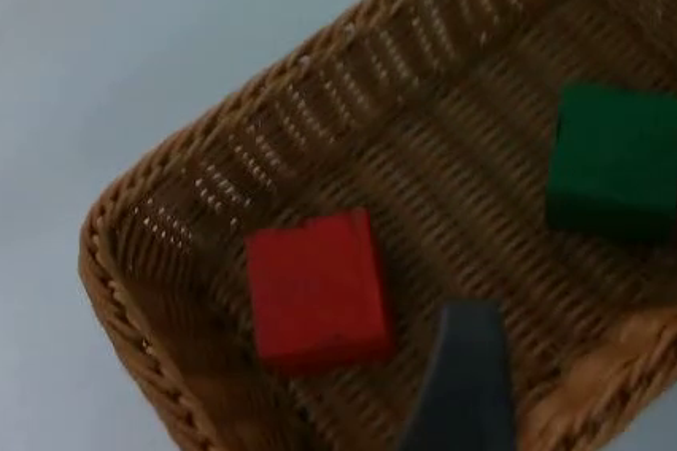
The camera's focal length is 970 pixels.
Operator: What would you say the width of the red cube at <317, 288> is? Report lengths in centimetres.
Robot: about 5.0 centimetres
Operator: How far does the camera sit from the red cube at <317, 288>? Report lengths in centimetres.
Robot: about 36.5 centimetres
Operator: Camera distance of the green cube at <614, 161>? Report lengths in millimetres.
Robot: about 371 millimetres
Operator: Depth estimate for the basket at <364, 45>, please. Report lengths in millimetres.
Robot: about 413 millimetres
